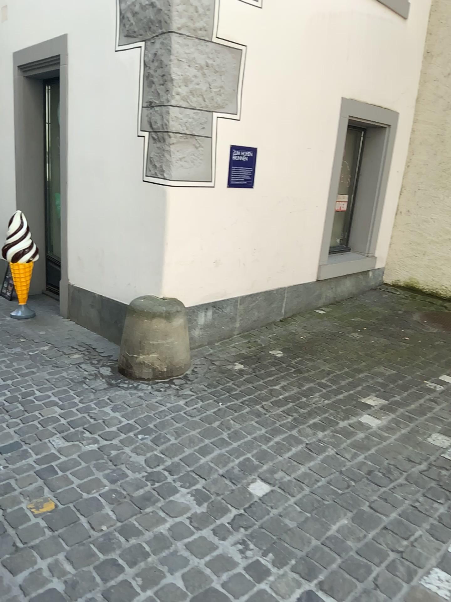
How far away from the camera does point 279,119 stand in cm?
368

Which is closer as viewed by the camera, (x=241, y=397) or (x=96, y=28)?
(x=241, y=397)

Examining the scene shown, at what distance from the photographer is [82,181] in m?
4.01

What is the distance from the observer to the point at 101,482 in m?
2.14

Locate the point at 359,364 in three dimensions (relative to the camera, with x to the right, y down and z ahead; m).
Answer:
(0.92, 0.45, 3.48)

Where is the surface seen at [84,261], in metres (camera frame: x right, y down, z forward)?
(-1.17, -0.32, 4.14)

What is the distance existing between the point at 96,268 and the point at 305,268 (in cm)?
178

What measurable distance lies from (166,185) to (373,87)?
2595 mm

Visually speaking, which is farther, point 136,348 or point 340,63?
point 340,63

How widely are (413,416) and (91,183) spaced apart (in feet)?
9.33

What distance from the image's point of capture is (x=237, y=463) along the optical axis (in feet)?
7.53

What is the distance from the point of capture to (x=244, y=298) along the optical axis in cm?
392

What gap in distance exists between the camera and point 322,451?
7.89ft

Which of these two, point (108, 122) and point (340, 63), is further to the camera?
point (340, 63)

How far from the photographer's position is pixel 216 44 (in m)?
3.12

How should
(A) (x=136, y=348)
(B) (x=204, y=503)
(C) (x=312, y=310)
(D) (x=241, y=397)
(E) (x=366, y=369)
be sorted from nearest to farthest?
1. (B) (x=204, y=503)
2. (D) (x=241, y=397)
3. (A) (x=136, y=348)
4. (E) (x=366, y=369)
5. (C) (x=312, y=310)

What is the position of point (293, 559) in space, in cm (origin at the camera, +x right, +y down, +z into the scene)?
(23, 91, 175)

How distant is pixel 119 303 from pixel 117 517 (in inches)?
78.6

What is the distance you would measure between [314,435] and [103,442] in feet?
3.47

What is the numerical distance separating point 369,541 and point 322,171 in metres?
3.08

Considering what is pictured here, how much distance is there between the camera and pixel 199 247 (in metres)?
3.44

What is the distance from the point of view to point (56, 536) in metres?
1.82

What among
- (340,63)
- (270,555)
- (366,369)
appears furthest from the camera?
(340,63)
